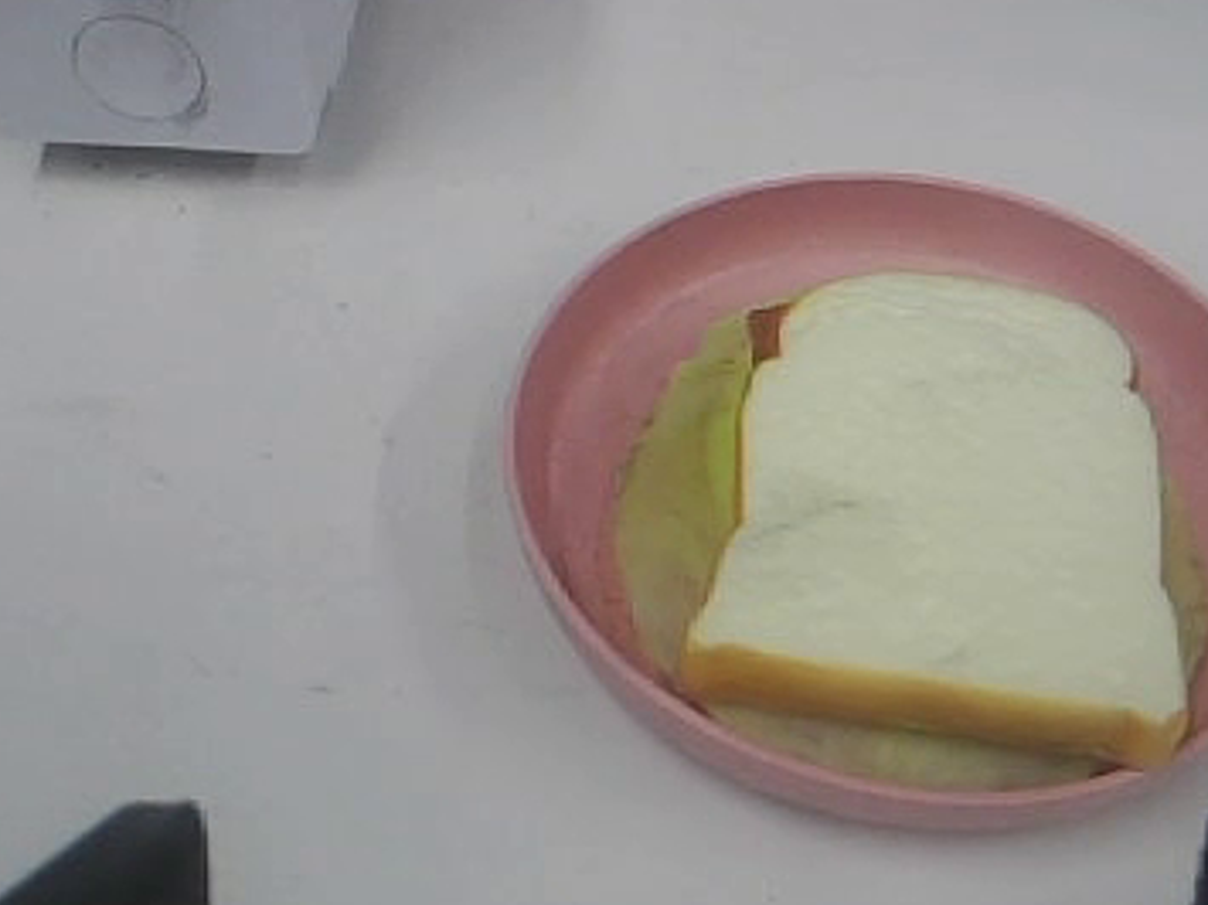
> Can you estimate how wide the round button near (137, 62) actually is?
The round button near (137, 62): about 4 cm.
